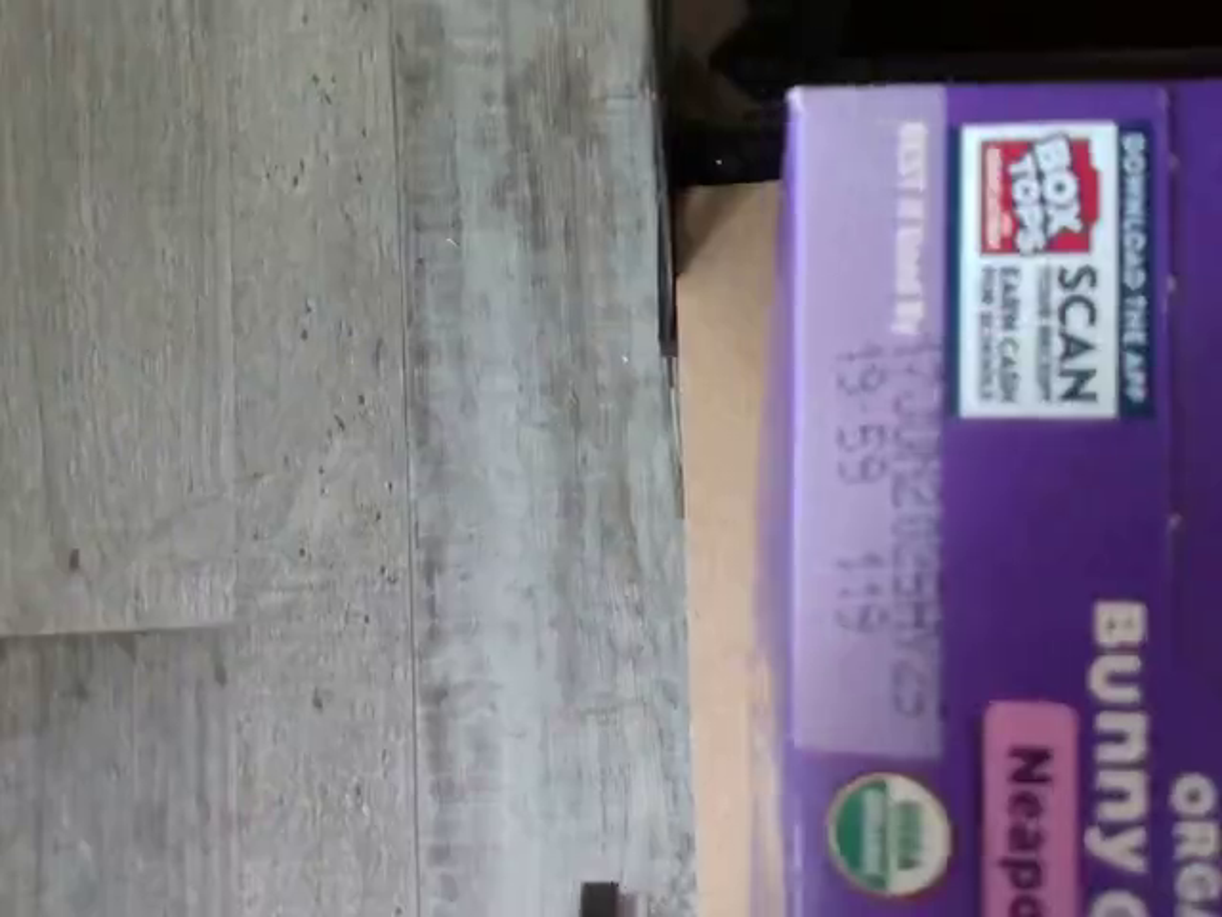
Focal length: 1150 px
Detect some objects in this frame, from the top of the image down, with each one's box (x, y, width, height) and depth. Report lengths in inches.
1. purple cardboard box: [764, 82, 458, 835], 3.7 in
2. brown cardboard box: [676, 185, 103, 732], 11.9 in

